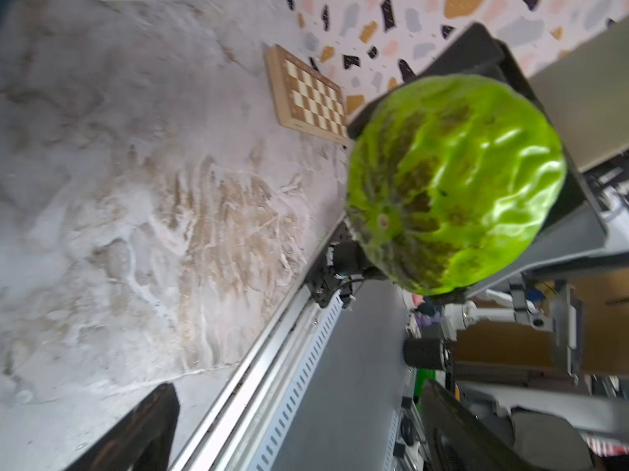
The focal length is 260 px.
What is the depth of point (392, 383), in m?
0.694
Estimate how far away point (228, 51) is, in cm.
40.3
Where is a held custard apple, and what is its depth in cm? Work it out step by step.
Position in the image: (454, 183)
Edges: (366, 125), (532, 240)
Span in the image = sqrt((532 - 366)^2 + (240 - 125)^2) = 202 px
Physical span: about 6.1 cm
Distance from the camera = focal length * physical span / span in the image = 260 * 6.1 / 202 = 7.9 cm
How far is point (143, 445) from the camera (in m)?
0.075
